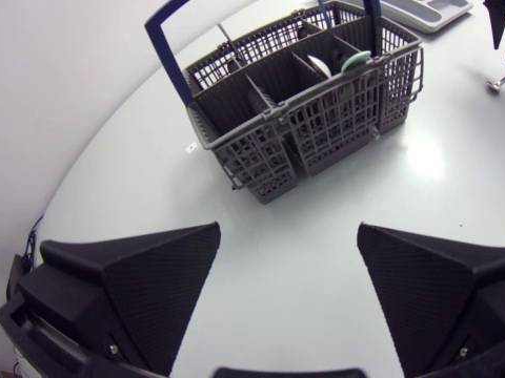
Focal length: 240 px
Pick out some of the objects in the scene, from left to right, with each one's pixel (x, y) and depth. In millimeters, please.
gray plastic cutlery basket: [227, 147], 172 mm
light green utensil: [358, 59], 159 mm

